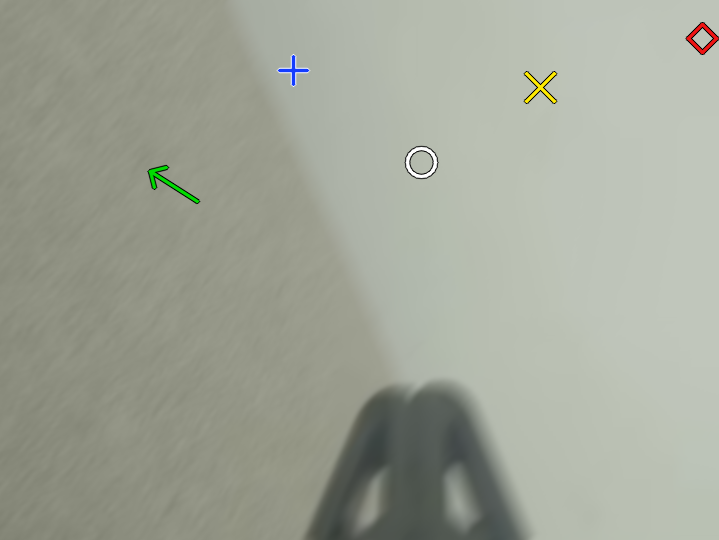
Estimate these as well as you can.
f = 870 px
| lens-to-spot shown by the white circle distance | 24.8 in |
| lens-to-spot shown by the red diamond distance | 22.1 in |
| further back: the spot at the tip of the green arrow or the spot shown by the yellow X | the spot shown by the yellow X |
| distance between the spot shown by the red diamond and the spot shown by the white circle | 8.1 in |
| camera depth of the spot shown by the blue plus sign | 24.0 in |
